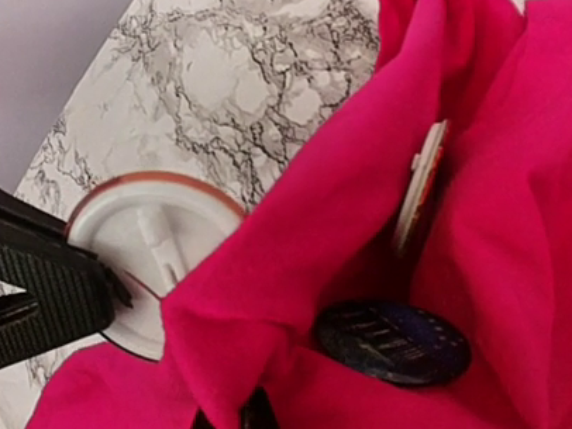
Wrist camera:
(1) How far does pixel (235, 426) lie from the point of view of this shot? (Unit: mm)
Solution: 80 millimeters
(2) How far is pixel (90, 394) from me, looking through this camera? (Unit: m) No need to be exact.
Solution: 0.27 meters
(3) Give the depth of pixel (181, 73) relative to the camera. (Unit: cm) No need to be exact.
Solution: 34 centimeters
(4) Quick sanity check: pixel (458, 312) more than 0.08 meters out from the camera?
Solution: yes
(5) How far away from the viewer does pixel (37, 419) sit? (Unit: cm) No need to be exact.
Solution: 29 centimeters
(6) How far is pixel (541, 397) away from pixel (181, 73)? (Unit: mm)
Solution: 310 millimeters
